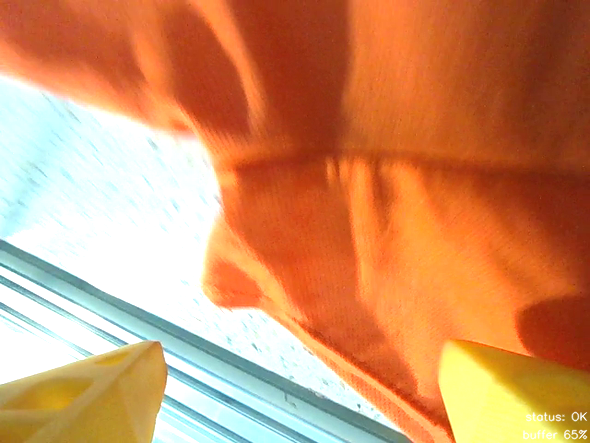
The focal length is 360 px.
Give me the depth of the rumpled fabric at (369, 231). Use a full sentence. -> Relative to the camera, the rumpled fabric at (369, 231) sits at a depth of 4.3 inches.
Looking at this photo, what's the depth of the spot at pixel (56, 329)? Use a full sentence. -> From the viewpoint of this photo, the spot at pixel (56, 329) is 9.2 inches away.
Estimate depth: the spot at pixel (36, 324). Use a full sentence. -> The camera's distance to the spot at pixel (36, 324) comes out to 9.6 inches.
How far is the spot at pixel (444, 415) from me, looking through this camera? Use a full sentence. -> Relative to the camera, the spot at pixel (444, 415) sits at a depth of 4.9 inches.
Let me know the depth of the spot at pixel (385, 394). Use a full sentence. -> The camera sees the spot at pixel (385, 394) at a depth of 5.2 inches.
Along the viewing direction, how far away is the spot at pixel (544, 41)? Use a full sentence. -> From where the picture was taken, the spot at pixel (544, 41) is about 3.0 inches away.
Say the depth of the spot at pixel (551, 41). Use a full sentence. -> The spot at pixel (551, 41) sits 2.9 inches from the camera.
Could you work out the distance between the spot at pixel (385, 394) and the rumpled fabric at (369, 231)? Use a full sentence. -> The distance separating the spot at pixel (385, 394) and the rumpled fabric at (369, 231) is roughly 2.6 inches.
